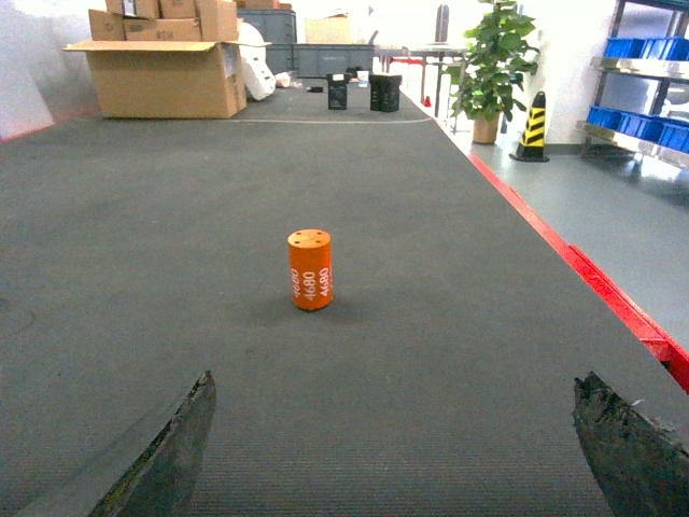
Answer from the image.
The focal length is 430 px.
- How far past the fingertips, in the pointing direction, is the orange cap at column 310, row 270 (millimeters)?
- 304 mm.
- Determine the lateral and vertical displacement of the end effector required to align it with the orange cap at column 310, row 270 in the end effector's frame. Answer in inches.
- 2.1 in to the left, 6.1 in down.
